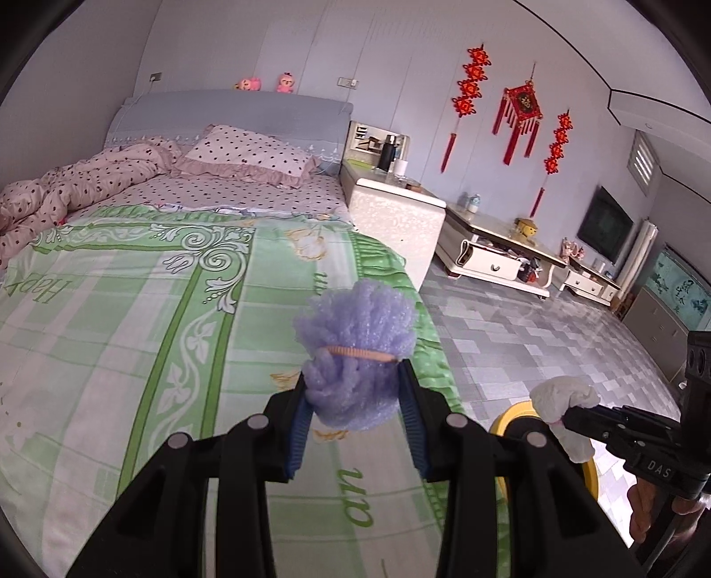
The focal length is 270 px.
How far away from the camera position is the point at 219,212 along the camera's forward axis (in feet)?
2.764

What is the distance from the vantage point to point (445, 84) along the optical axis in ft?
5.427

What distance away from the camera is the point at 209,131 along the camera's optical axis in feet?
4.306

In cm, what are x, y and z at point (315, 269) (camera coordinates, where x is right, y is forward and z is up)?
(-7.5, 50.7, 6.3)

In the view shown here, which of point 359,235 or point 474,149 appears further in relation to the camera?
point 474,149

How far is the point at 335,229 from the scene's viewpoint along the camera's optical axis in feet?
1.940

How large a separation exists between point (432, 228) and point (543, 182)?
2.168 metres

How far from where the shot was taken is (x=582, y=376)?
4.514 ft

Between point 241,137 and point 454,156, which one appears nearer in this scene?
point 241,137

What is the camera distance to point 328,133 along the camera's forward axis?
1.603 m

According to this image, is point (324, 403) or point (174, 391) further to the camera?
point (174, 391)

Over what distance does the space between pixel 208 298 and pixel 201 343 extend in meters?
0.100

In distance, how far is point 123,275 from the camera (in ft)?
1.236

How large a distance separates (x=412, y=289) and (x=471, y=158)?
223.8 cm

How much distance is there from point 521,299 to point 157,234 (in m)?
2.519

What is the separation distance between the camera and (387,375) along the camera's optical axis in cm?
11.0

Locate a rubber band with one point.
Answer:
(362, 352)

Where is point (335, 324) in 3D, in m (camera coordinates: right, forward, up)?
(-0.008, 0.116, -0.009)
